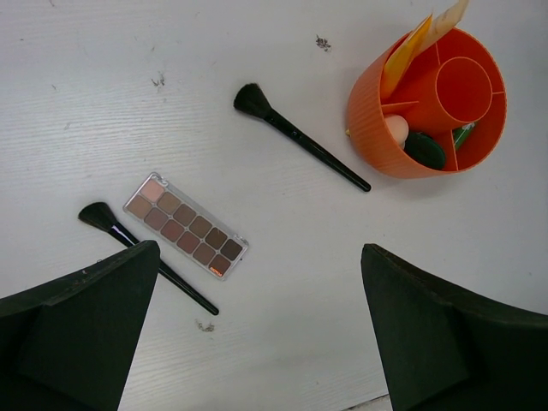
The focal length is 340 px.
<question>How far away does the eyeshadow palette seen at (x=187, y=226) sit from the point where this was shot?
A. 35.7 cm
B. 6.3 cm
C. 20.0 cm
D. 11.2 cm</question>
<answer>A</answer>
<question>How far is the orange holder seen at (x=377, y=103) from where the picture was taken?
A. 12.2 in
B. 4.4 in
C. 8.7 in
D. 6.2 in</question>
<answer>A</answer>
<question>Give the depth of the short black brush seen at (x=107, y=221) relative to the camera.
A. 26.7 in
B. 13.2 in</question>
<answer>B</answer>
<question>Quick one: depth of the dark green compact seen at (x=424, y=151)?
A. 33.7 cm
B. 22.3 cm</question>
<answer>A</answer>
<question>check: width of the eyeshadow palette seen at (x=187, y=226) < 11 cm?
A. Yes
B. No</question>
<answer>A</answer>
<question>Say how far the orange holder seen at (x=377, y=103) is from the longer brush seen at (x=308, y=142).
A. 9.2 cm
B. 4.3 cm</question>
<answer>A</answer>
